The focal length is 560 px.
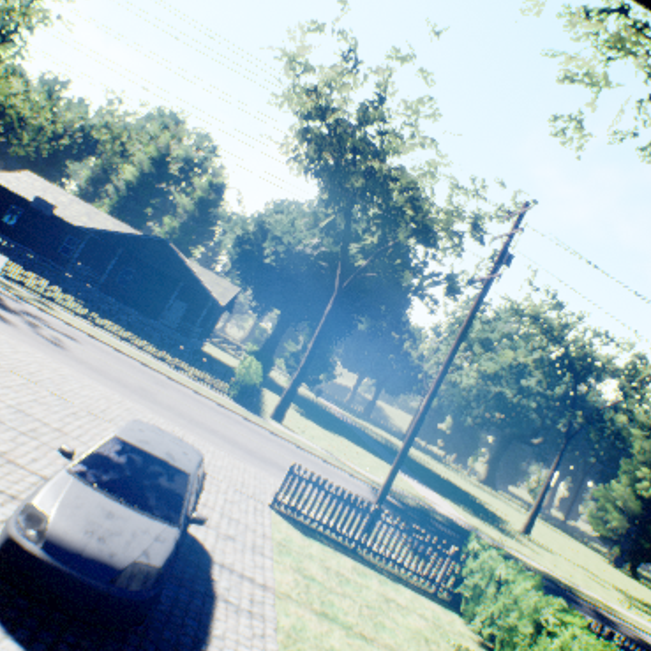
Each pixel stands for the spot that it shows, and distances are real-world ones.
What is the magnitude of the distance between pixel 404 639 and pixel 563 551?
46551 millimetres

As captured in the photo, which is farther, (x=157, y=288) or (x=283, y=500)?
(x=157, y=288)

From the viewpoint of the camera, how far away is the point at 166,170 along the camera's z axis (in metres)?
78.9

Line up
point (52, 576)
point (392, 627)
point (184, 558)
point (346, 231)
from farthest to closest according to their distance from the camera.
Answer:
point (346, 231) > point (392, 627) > point (184, 558) > point (52, 576)

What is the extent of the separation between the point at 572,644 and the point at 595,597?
24.7m

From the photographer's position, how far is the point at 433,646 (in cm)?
1195

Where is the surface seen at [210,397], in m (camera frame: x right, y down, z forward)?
(-5.44, 3.31, 27.53)

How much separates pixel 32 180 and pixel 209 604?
4922cm

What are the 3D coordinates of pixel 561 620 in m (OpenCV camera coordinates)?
(4.70, 5.76, 11.60)

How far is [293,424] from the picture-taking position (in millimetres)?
35978

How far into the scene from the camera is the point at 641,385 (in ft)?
154

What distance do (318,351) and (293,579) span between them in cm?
5570

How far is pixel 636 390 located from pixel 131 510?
162 ft

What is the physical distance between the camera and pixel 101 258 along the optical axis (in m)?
46.1

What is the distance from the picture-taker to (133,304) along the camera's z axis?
46.3m

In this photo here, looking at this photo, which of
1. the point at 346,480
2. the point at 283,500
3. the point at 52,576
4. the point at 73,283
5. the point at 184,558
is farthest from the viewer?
the point at 73,283

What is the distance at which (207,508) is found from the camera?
1266 centimetres

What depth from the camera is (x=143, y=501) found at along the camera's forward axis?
771 centimetres

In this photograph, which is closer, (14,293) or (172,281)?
(14,293)

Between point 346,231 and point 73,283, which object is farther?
point 73,283

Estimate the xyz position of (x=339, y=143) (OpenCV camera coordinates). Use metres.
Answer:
(0.87, -11.00, 32.98)

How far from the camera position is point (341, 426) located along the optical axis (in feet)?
181

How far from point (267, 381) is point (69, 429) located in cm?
4685
